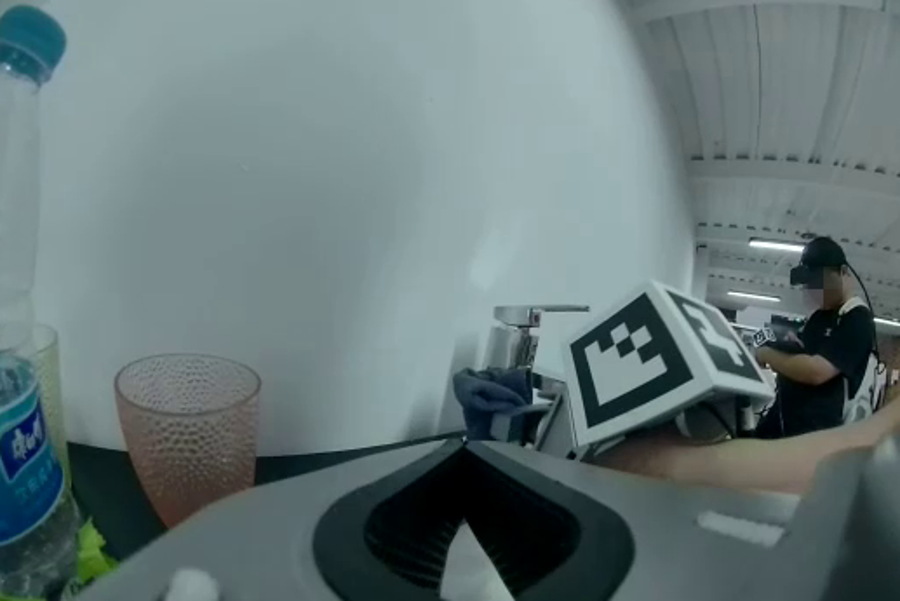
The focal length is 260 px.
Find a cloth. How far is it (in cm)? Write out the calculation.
Position in the image: (486, 392)
Opposite edges: (462, 405), (530, 403)
Span in pixels = sqrt((530 - 462)**2 + (405 - 403)**2) = 68 px
True span ~ 6.6 cm
Distance from the camera = focal length * true span / span in pixels = 260 * 6.6 / 68 = 25.2 cm
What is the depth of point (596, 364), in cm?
12.2
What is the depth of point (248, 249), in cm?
16.4
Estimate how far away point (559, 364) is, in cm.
52.1
